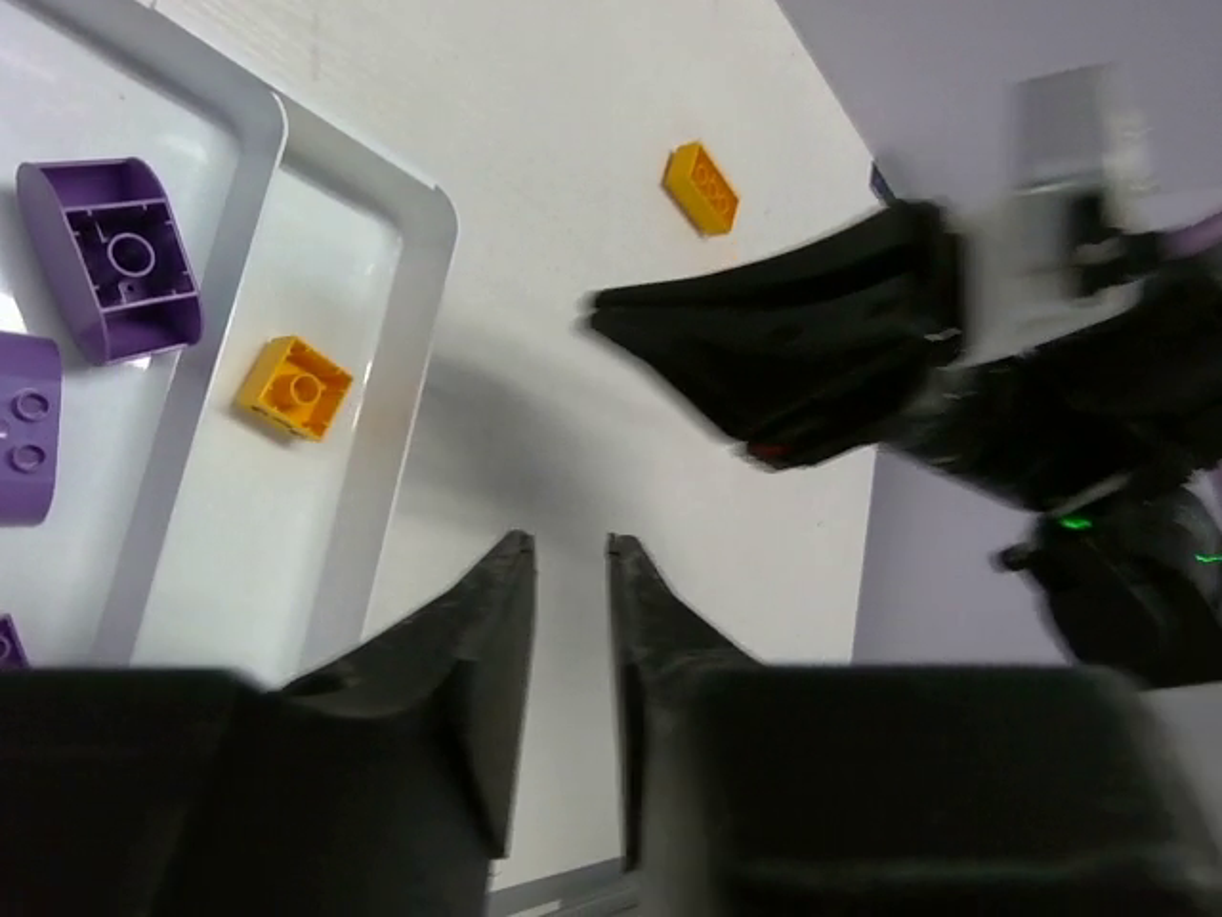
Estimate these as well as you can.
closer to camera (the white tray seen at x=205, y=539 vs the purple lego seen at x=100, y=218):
The purple lego
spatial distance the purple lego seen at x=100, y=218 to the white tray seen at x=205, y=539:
4.9 inches
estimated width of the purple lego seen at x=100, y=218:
1.8 inches
